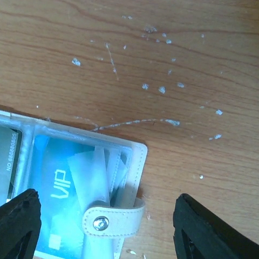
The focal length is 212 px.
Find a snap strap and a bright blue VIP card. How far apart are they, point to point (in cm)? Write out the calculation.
Snap strap: at (114, 220), depth ~ 13.5 cm
Bright blue VIP card: at (60, 199), depth ~ 14.8 cm
Gap across the image ~ 3.8 cm
Depth gap = 14.8 - 13.5 = 1.3 cm
Straight-line distance = sqrt(gap across the image**2 + depth gap**2) = sqrt(3.8**2 + 1.3**2) = 4.0 cm
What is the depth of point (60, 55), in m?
0.15
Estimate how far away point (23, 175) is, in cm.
14.9
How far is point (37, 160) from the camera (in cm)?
14.7
